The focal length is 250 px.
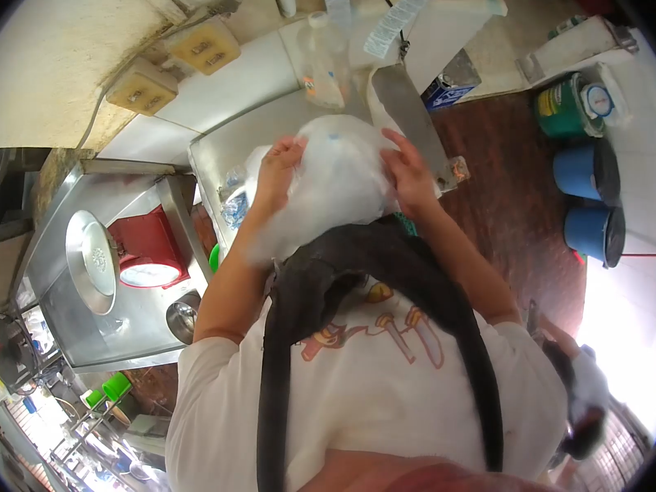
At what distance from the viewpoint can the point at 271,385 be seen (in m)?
0.187

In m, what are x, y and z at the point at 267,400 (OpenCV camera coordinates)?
(-0.048, 0.126, 0.174)

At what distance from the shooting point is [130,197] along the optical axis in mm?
754

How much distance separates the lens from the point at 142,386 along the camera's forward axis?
1.949 m

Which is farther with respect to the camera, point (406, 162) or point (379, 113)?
point (379, 113)

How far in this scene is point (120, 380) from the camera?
170.2cm

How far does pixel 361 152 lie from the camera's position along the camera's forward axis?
0.301 metres

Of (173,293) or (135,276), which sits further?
(173,293)

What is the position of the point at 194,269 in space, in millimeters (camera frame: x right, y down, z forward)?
(-417, 74, 710)

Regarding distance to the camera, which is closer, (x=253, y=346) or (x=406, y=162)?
(x=253, y=346)

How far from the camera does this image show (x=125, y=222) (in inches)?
20.44

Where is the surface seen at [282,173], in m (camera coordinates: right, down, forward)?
(-0.071, -0.114, 0.380)

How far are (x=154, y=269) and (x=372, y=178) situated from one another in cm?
69.0

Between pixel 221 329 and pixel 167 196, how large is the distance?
1.762ft

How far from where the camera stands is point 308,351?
213 mm

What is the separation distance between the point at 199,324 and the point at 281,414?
0.258 m

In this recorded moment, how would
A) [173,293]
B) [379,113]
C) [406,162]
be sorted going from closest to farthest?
[406,162] → [379,113] → [173,293]

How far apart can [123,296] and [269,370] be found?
3.338ft

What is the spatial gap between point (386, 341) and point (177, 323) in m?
0.786

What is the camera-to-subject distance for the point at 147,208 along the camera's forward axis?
67.6cm

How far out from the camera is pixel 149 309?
2.604 ft

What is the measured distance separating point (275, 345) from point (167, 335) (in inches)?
34.20

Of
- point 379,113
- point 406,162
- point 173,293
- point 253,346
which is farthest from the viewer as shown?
point 173,293
